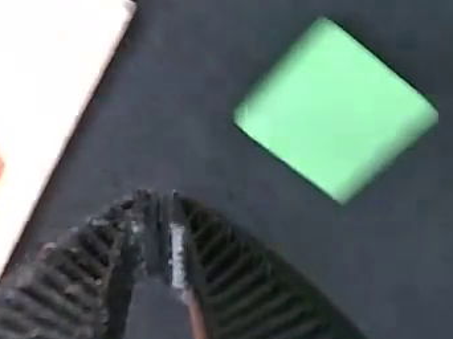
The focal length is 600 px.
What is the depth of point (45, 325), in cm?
9.1
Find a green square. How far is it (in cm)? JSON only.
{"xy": [333, 113], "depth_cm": 16.3}
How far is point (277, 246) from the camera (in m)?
0.19
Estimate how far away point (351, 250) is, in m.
0.19
